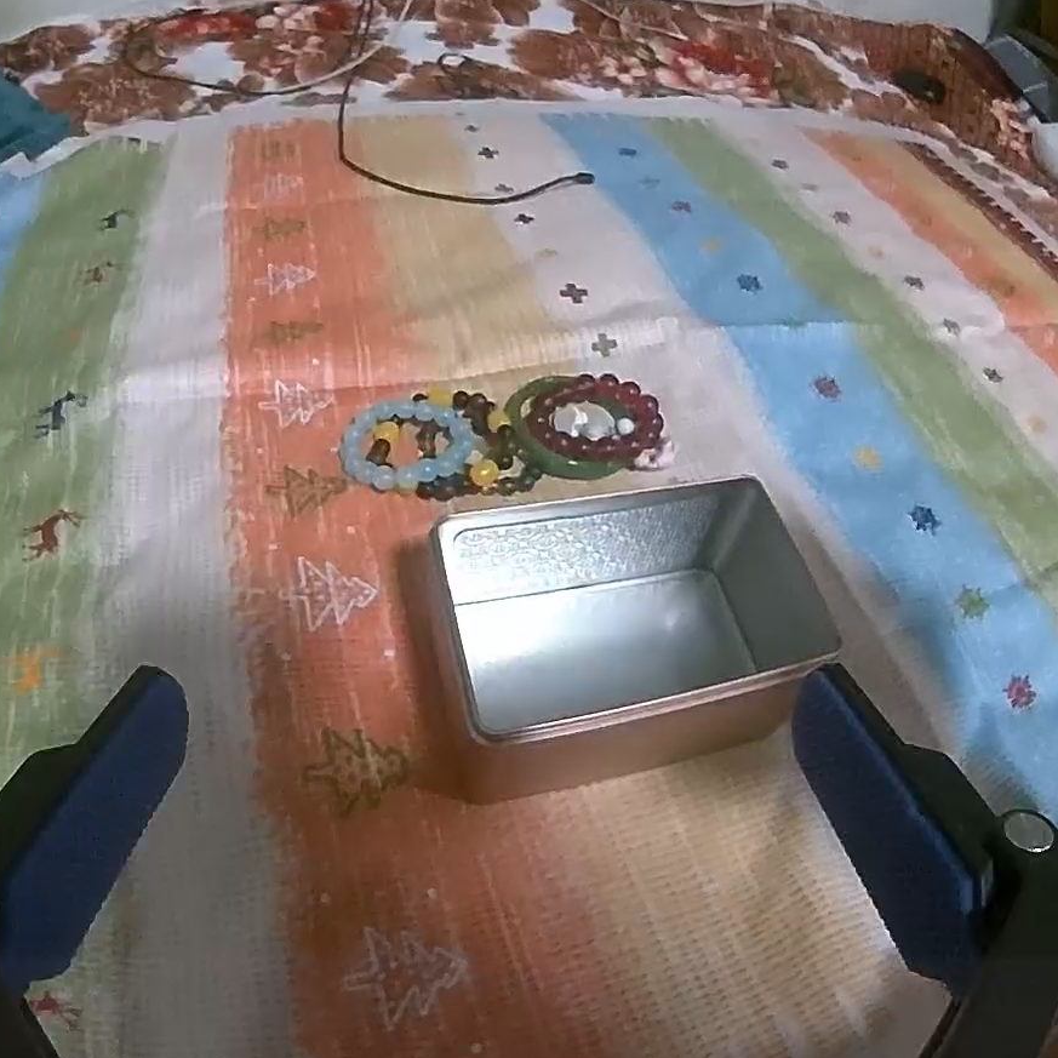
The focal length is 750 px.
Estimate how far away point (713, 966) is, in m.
0.218
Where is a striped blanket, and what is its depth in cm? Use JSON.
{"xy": [43, 447], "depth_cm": 36.7}
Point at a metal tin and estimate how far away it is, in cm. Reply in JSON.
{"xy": [608, 633], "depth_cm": 32.1}
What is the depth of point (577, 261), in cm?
53.0
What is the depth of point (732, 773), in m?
0.280
